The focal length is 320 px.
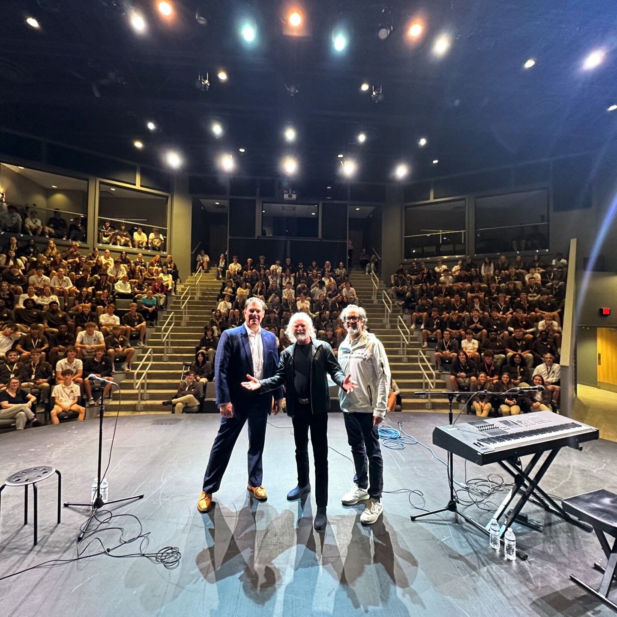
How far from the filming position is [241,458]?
11.6 ft

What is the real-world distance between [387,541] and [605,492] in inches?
55.7

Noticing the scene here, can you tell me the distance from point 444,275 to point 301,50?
7.53 meters

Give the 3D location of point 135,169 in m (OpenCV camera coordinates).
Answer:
(-6.64, -5.36, 12.12)

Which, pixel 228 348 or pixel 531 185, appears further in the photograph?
pixel 531 185

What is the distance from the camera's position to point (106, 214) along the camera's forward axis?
1262 centimetres

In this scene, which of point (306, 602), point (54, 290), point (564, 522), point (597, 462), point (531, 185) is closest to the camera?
point (306, 602)

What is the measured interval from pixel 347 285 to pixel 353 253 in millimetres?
6454

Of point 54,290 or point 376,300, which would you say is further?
point 376,300

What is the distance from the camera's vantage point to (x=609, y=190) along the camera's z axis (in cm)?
959

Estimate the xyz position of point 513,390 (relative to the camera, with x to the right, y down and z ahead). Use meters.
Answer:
(1.69, 0.68, 2.60)

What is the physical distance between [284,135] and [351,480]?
30.7 feet

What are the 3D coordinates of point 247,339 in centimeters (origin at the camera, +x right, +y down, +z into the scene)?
(-52, 26, 267)

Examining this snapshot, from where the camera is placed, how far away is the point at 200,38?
6117 mm

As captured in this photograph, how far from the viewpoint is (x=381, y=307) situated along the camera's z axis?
10352mm

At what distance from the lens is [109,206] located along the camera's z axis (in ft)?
41.7

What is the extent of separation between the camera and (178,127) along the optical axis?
9.13 meters

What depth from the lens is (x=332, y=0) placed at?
5.38 m

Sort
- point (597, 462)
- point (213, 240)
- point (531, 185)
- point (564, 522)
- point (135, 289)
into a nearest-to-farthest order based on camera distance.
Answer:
point (564, 522), point (597, 462), point (135, 289), point (531, 185), point (213, 240)

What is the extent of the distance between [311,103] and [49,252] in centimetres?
835

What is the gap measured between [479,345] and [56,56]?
1095 cm

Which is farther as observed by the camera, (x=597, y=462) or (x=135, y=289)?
(x=135, y=289)

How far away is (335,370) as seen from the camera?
251 centimetres
